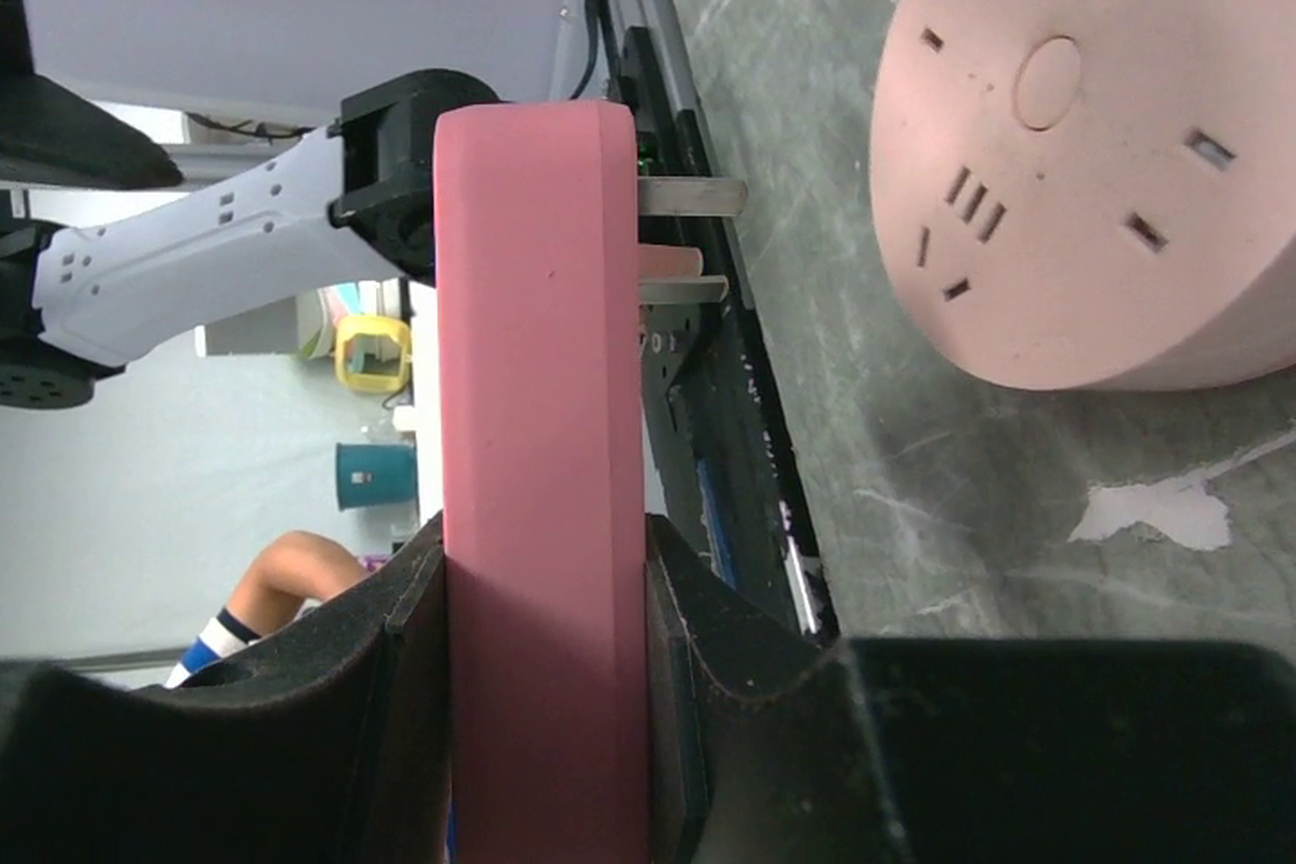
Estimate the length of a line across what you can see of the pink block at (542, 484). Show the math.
Physical size: about 2.9 cm
Opposite edges: (445, 486), (641, 482)
Size in the image = sqrt((641 - 445)^2 + (486 - 482)^2) = 196 px
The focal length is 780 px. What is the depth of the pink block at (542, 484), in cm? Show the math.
Distance = focal length * physical size / size in the image = 780 * 2.9 / 196 = 11.5 cm
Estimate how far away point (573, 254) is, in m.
0.113
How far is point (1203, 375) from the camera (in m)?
0.118
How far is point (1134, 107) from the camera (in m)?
0.110
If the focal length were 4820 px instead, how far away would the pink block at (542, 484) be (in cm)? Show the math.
Distance = focal length * physical size / size in the image = 4820 * 2.9 / 196 = 71.3 cm
